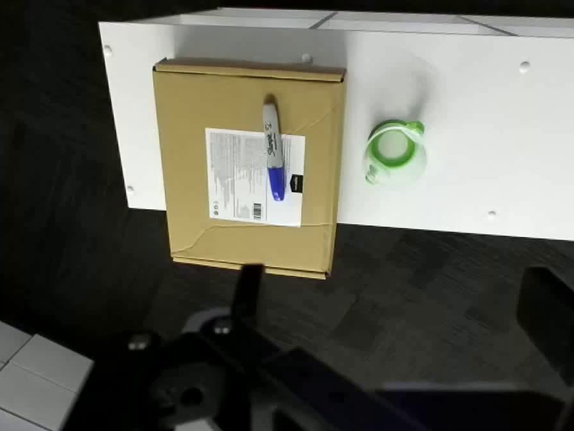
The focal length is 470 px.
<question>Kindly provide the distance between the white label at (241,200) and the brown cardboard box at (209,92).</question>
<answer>about 15.7 centimeters</answer>
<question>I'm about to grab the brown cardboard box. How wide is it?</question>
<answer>about 25.3 centimeters</answer>
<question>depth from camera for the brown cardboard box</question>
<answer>about 62.5 centimeters</answer>
